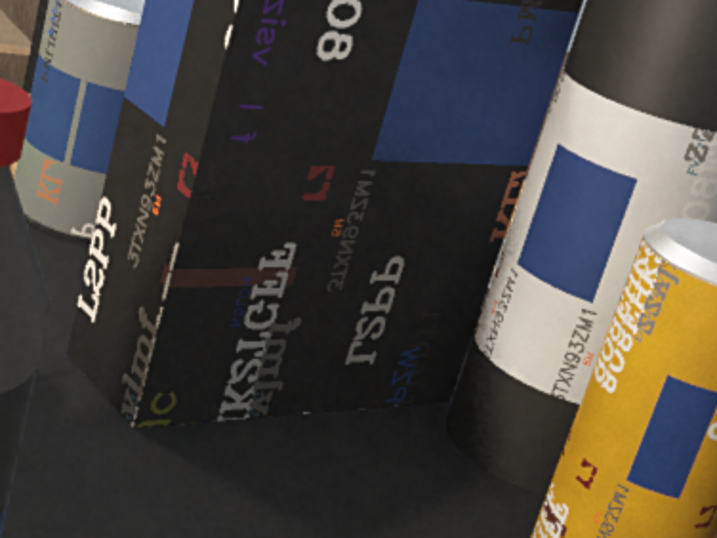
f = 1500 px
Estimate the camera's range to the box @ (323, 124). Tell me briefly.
Maybe 20.6 inches.

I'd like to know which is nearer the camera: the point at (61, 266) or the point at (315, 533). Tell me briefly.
Going with the point at (315, 533).

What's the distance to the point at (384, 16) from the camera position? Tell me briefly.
It's roughly 20.4 inches from the lens.

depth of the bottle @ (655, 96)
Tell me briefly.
Roughly 20.7 inches from the viewpoint.

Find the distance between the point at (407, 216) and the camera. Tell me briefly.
22.4 inches from the camera.

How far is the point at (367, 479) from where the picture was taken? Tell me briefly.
21.7 inches, roughly.

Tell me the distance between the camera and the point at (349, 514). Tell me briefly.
Roughly 20.6 inches from the viewpoint.

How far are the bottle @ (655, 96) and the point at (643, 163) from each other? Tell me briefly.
I get 0.9 inches.

